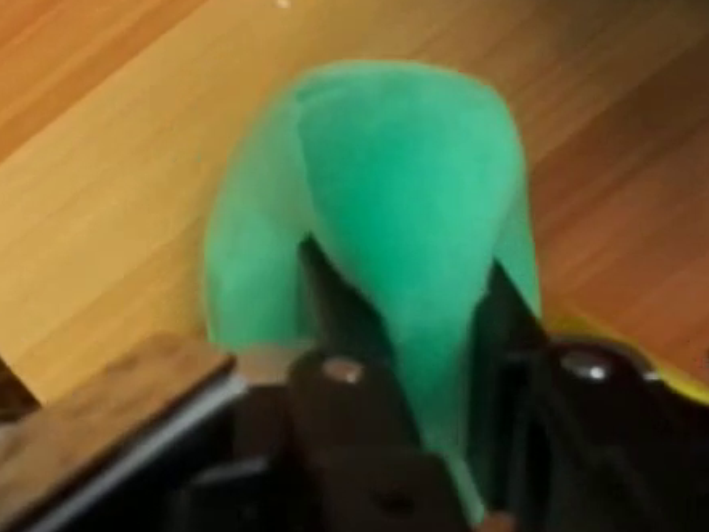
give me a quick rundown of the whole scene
Dark gripper fingers are closed around a soft-looking green object over a wood-grain surface. There's a brown, rough-looking piece with a metallic edge at lower left and a bit of something yellow on the right. The image is fairly blurry.
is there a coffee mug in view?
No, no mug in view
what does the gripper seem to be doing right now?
Grasping a soft item
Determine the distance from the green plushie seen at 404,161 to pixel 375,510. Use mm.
69
